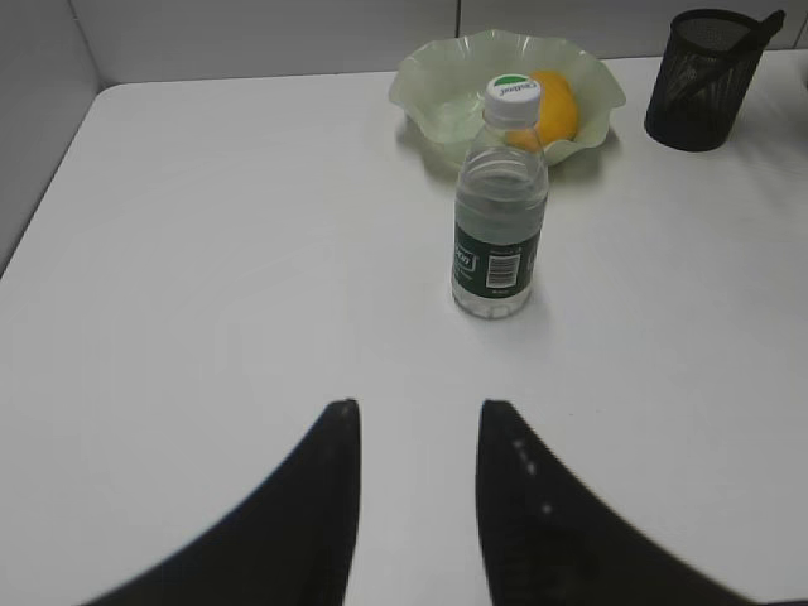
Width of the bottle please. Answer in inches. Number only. 2.1
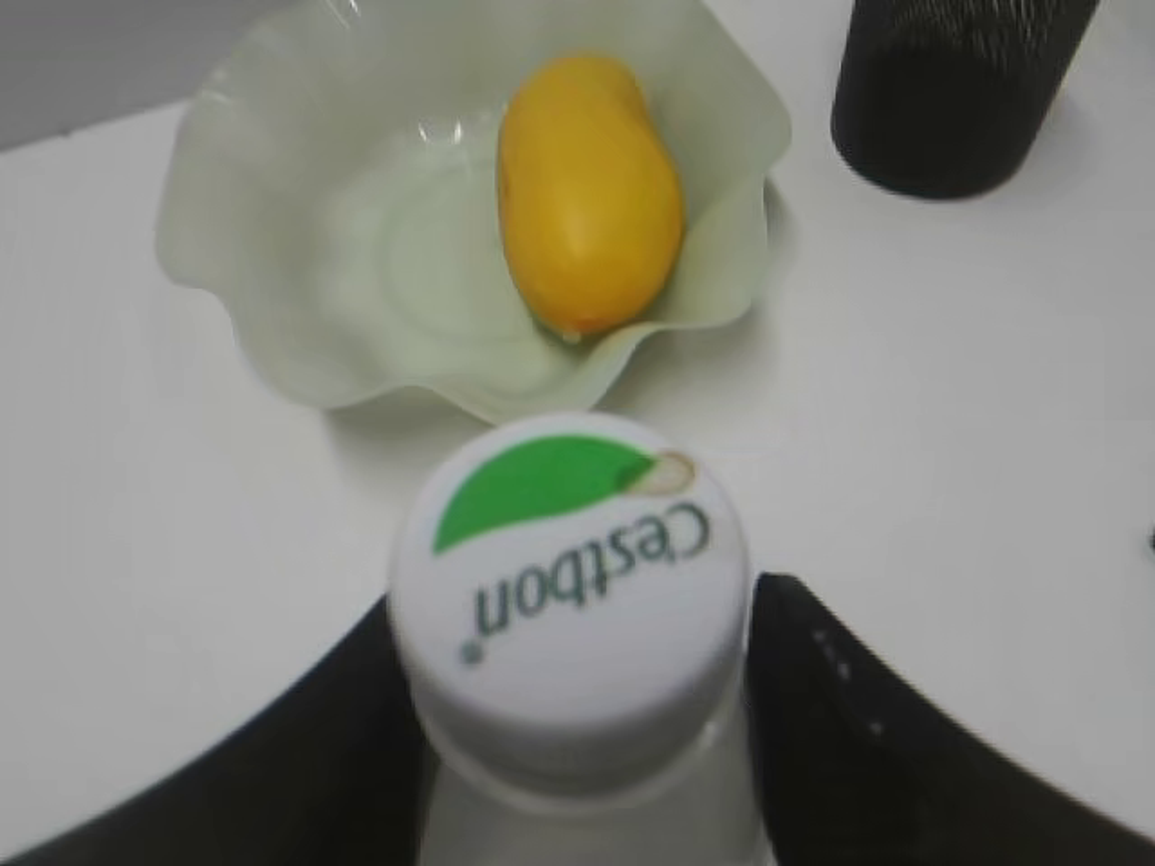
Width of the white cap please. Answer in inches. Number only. 1.2
